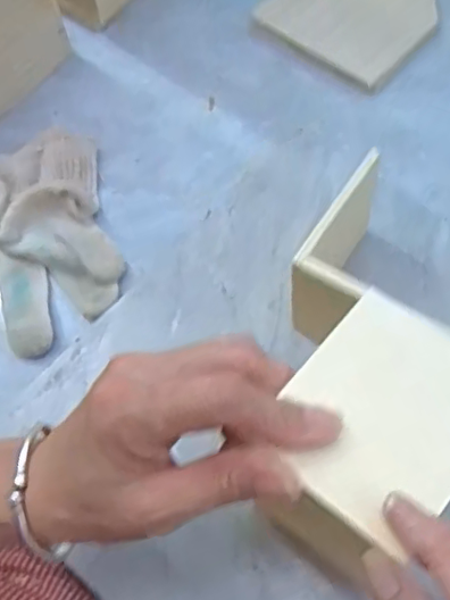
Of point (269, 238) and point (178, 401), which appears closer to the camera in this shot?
point (178, 401)

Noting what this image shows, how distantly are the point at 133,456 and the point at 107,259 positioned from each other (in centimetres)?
20.0

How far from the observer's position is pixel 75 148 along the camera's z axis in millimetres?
463

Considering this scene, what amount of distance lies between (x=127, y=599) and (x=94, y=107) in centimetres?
34.5

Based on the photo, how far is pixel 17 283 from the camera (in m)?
0.43

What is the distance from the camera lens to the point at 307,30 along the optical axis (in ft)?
1.66

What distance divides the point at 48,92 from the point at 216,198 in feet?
0.55

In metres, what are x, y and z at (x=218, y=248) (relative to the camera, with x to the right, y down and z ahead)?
(-0.004, -0.033, 0.426)

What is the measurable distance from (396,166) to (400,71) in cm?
9.1

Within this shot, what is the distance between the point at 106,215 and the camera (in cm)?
44.9

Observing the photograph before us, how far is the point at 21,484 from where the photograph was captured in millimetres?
264

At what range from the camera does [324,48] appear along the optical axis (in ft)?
1.64

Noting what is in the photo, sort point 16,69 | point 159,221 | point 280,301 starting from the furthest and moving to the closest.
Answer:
point 16,69 > point 159,221 > point 280,301

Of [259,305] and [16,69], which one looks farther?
[16,69]

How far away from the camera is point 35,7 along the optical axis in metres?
0.49

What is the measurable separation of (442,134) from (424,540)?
0.34 m

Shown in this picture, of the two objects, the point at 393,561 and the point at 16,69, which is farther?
the point at 16,69

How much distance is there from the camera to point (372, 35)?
499 millimetres

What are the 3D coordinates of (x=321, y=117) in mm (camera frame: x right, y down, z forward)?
(69, -130, 471)

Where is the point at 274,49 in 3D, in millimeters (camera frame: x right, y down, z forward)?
(38, -190, 507)

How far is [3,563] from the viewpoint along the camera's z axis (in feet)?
1.28

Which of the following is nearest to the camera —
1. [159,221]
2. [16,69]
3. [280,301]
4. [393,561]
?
[393,561]

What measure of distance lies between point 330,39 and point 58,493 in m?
0.40
